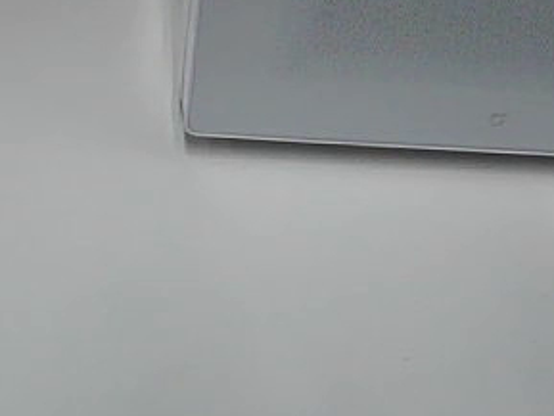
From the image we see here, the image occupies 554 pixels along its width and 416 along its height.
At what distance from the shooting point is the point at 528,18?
0.484 m

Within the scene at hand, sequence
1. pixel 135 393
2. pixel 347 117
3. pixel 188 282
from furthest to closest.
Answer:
pixel 347 117, pixel 188 282, pixel 135 393

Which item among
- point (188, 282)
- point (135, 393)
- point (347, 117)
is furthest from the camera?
point (347, 117)

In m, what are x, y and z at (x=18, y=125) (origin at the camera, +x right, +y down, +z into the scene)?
(-0.145, -0.046, 0.525)

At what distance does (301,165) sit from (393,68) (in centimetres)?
7.4

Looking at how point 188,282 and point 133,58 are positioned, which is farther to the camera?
point 133,58

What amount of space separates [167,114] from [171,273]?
4.83 inches

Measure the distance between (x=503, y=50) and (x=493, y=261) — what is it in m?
0.107

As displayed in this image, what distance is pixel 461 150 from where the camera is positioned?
0.543 meters

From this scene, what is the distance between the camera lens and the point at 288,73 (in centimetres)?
49.1

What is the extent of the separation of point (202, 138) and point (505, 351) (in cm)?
20.1

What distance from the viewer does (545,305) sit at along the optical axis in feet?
1.574

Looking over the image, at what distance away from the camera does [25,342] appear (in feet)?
1.386

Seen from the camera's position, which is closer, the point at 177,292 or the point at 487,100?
the point at 177,292

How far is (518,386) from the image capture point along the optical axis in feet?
1.452

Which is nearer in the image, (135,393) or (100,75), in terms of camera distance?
(135,393)

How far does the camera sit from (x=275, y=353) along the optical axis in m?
0.437

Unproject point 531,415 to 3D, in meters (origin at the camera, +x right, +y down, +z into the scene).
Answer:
(0.114, 0.093, 0.432)

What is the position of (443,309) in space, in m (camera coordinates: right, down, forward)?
(0.082, 0.050, 0.470)

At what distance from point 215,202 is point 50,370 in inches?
5.31

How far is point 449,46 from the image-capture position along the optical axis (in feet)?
1.614

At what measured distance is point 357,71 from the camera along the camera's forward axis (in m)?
0.498

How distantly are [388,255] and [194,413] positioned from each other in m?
0.140
